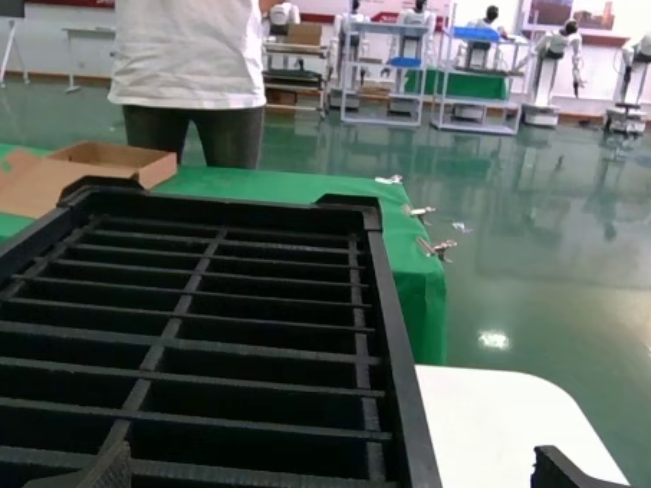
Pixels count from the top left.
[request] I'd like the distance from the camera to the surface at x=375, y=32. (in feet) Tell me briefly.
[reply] 19.7ft.
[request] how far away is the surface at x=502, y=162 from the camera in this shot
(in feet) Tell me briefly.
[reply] 16.3ft, roughly.
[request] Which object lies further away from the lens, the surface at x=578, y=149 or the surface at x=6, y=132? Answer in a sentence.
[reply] The surface at x=578, y=149 is further away.
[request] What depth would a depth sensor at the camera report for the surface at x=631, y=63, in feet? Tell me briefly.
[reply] Maybe 20.0ft.
